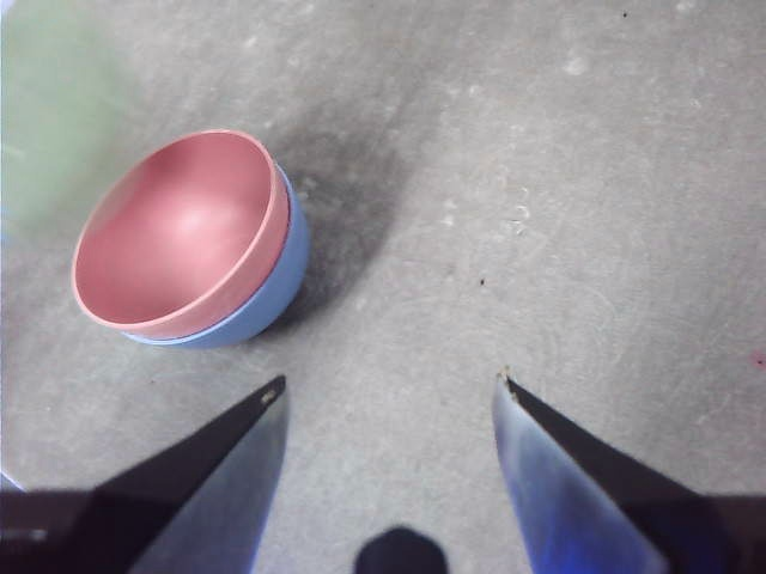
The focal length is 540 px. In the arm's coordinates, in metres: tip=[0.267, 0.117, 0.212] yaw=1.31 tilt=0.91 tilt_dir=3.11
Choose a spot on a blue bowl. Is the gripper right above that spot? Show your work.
Blue bowl: at (259, 306)
Spot straight below the gripper: (488, 500)
Error right in the image ≈ -0.119 m
Error up in the image ≈ 0.101 m
Image right, in the arm's axes = (cos(yaw), sin(yaw)) = (cos(1.31), sin(1.31)) = (0.258, 0.966)
Image up, in the arm's axes = (-sin(yaw), cos(yaw)) = (-0.966, 0.258)
Move = error right × image right + error up × image up = -0.119 × (0.258, 0.966) + 0.101 × (-0.966, 0.258) = (-0.128, -0.089) m
Target = tip + move = (0.267, 0.117) + (-0.128, -0.089) = (0.139, 0.028) m
Distance to move = √((-0.128)² + (-0.089)²) = 0.156 m
Lined up (within 0.02 m)? 0.156 ≥ 0.02, so no
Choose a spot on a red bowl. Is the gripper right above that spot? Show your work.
Red bowl: at (181, 229)
Spot straight below the gripper: (488, 500)
Error right in the image ≈ -0.210 m
Error up in the image ≈ 0.191 m
Image right, in the arm's axes = (cos(yaw), sin(yaw)) = (cos(1.31), sin(1.31)) = (0.258, 0.966)
Image up, in the arm's axes = (-sin(yaw), cos(yaw)) = (-0.966, 0.258)
Move = error right × image right + error up × image up = -0.210 × (0.258, 0.966) + 0.191 × (-0.966, 0.258) = (-0.239, -0.154) m
Target = tip + move = (0.267, 0.117) + (-0.239, -0.154) = (0.028, -0.037) m
Distance to move = √((-0.239)² + (-0.154)²) = 0.284 m
Lined up (within 0.02 m)? 0.284 ≥ 0.02, so no
